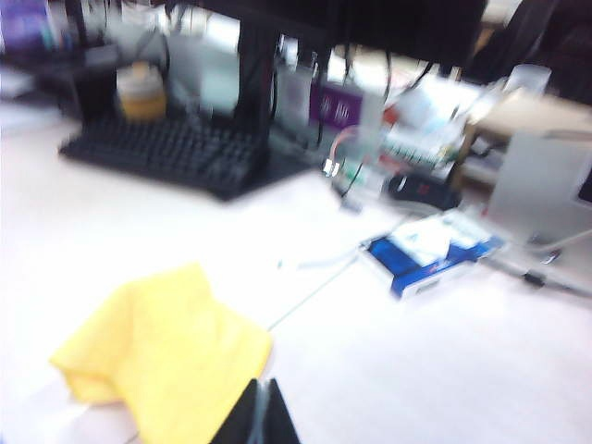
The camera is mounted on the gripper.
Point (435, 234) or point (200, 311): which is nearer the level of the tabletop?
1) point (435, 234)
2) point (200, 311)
1)
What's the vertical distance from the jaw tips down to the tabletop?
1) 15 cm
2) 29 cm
2)
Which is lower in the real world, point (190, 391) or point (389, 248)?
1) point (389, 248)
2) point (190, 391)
1)
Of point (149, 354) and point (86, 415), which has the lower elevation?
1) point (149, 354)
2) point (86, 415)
2)
